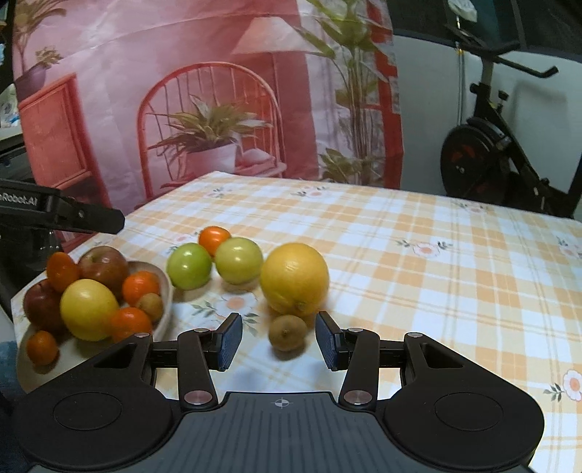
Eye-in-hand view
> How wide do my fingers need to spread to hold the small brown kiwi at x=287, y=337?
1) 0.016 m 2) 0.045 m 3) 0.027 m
3)
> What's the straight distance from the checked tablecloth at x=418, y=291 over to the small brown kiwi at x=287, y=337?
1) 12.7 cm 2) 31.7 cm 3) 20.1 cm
1)
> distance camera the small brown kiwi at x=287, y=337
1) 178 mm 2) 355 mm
1)
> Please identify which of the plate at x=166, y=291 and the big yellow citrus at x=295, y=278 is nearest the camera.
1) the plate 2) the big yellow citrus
2)
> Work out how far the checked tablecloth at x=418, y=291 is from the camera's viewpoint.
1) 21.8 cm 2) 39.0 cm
1)
